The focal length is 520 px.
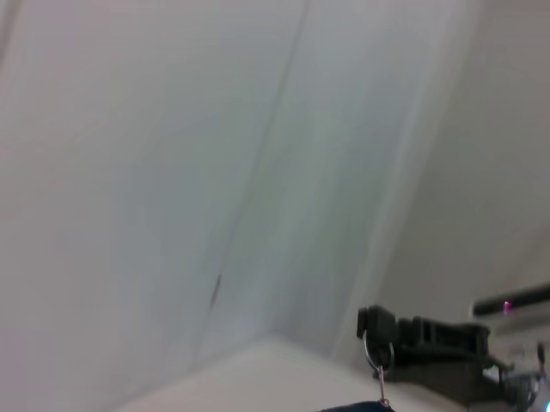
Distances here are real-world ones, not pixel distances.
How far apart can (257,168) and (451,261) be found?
0.955 meters

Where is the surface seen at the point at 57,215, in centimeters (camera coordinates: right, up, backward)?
(-16.5, -0.6, -40.9)

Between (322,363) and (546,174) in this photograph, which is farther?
(546,174)

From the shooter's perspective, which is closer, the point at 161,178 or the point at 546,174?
the point at 161,178

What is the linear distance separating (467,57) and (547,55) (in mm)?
203

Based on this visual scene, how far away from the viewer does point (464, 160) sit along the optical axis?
142.9cm

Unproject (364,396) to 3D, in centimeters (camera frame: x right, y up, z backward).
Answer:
(15.9, -31.4, -88.0)

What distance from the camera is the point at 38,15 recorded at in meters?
0.343

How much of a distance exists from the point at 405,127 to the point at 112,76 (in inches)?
32.82

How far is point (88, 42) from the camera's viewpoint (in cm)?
38.2

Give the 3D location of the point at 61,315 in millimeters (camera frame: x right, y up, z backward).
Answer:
(-178, -92, -451)

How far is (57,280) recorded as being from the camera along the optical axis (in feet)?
1.419

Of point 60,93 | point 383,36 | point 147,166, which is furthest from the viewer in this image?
point 383,36

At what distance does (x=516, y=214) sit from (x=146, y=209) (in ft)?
3.842

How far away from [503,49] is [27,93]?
1355mm

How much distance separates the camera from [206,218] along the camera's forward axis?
0.589 m

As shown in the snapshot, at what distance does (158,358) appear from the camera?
24.09 inches

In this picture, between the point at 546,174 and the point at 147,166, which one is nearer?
the point at 147,166

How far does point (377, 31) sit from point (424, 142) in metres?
0.550

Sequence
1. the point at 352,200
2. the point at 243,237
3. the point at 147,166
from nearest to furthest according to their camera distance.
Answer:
1. the point at 147,166
2. the point at 243,237
3. the point at 352,200

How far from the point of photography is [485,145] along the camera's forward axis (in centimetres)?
141.3

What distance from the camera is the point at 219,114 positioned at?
1.772 ft

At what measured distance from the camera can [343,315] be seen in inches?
48.69
